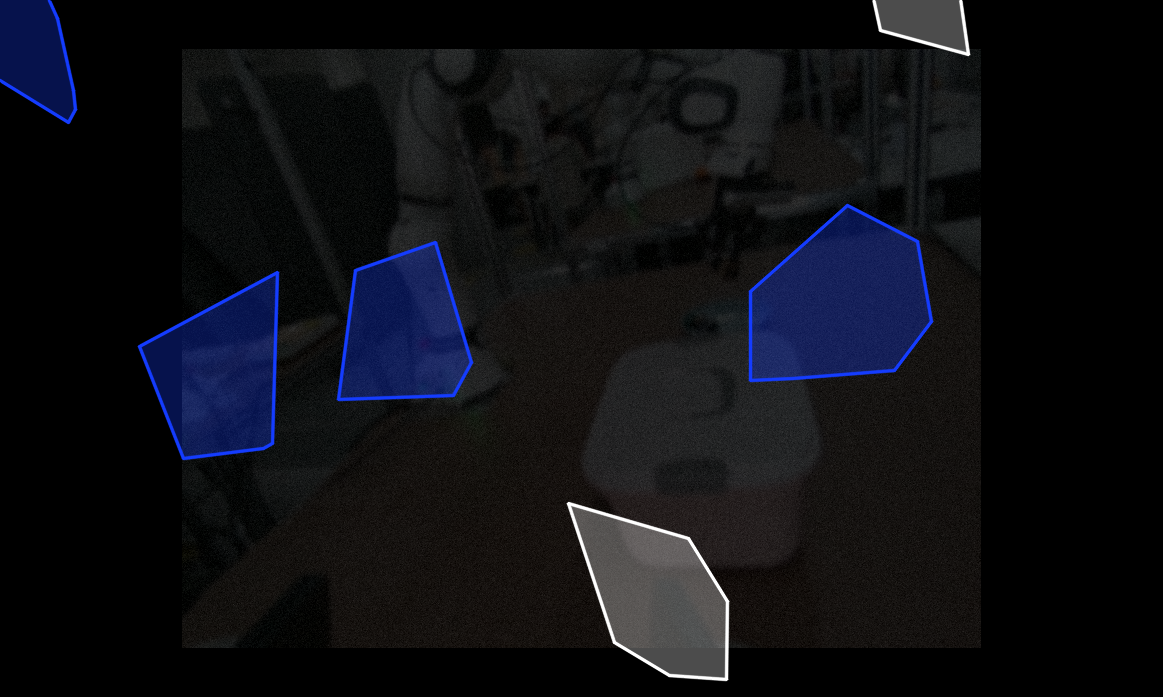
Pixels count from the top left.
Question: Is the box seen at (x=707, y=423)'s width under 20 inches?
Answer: yep

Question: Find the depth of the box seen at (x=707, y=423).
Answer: approx. 23.6 inches

